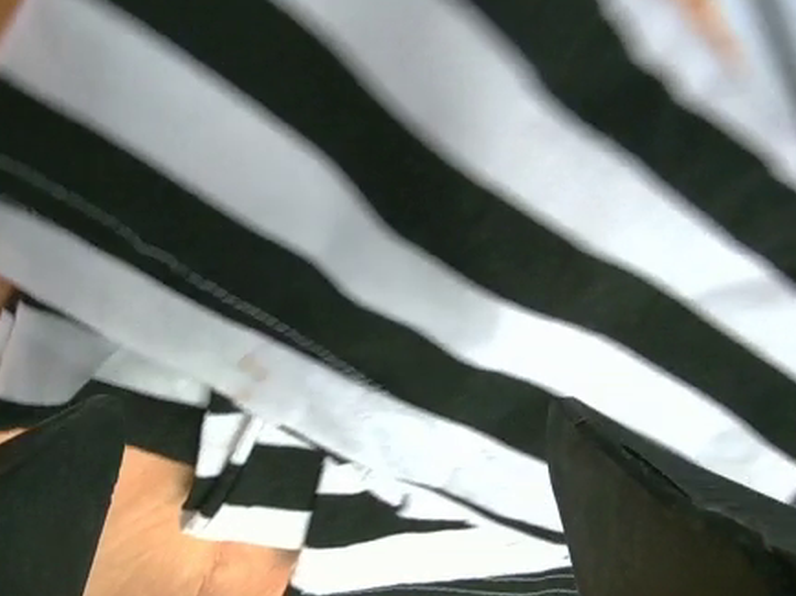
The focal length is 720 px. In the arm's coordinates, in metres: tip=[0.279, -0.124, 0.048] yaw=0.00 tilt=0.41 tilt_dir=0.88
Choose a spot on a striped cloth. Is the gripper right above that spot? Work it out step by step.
Striped cloth: pixel (345, 176)
Spot straight below the gripper: (318, 379)
Offset right in the image ≈ 0.007 m
Offset up in the image ≈ 0.047 m
Image right, in the arm's axes = (cos(yaw), sin(yaw)) = (cos(0.00), sin(0.00)) = (1.000, 0.000)
Image up, in the arm's axes = (-sin(yaw), cos(yaw)) = (0.000, 1.000)
Move = offset right * image right + offset up * image up = 0.007 * (1.000, 0.000) + 0.047 * (0.000, 1.000) = (0.007, 0.047) m
Target = tip + move = (0.279, -0.124) + (0.007, 0.047) = (0.286, -0.077) m
Distance to move = sqrt(0.007^2 + 0.047^2) = 0.048 m
Lined up (within 0.02 m)? 0.048 >= 0.02, so no
